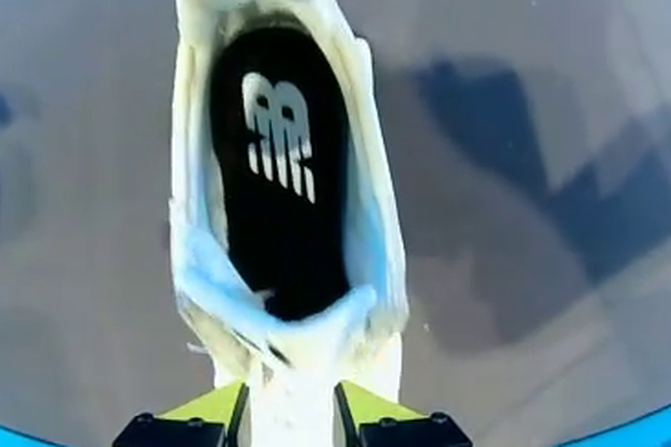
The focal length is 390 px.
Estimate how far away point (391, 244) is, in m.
0.128
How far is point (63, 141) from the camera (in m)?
0.221
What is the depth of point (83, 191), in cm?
22.7
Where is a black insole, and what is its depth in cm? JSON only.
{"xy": [279, 107], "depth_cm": 16.8}
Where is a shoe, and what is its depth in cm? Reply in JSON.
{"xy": [286, 242], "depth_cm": 18.8}
